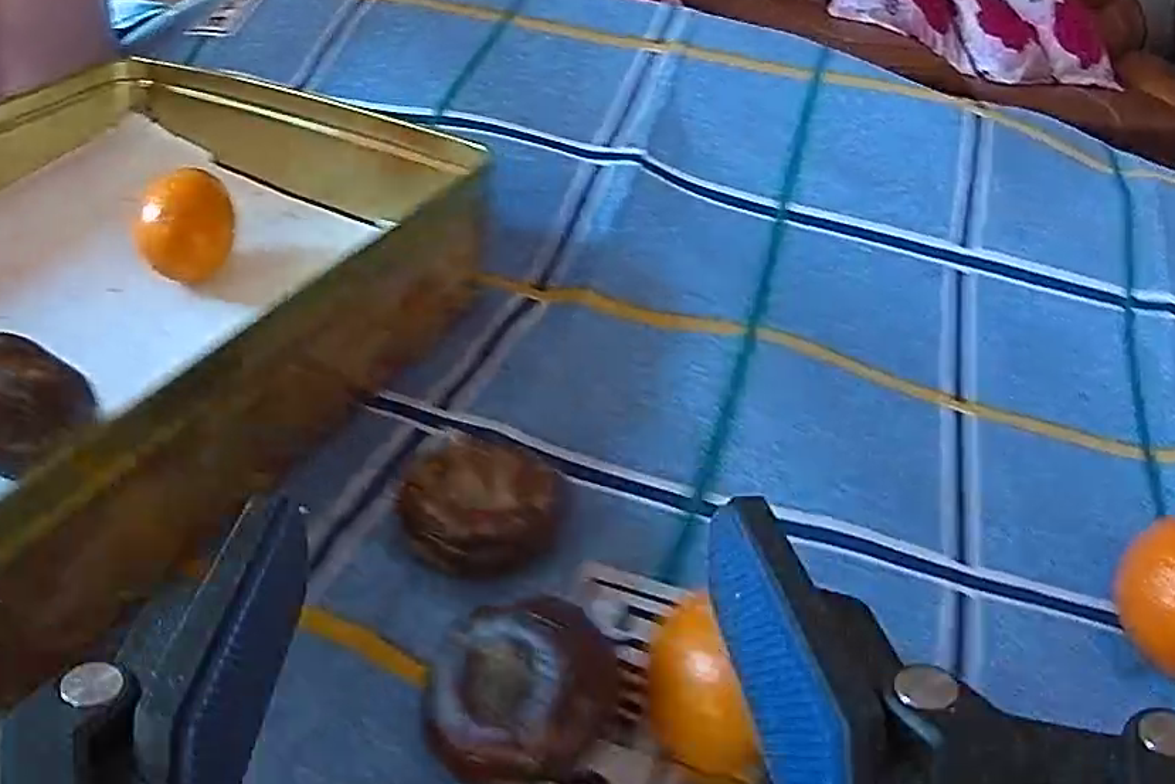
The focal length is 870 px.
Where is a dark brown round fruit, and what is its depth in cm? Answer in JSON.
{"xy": [479, 505], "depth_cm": 19.2}
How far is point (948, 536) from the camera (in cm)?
21.2
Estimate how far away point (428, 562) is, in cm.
19.4
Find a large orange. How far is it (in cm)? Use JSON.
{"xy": [700, 716], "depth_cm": 14.7}
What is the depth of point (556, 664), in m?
0.148
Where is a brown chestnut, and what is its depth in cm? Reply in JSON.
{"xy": [7, 397], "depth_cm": 19.0}
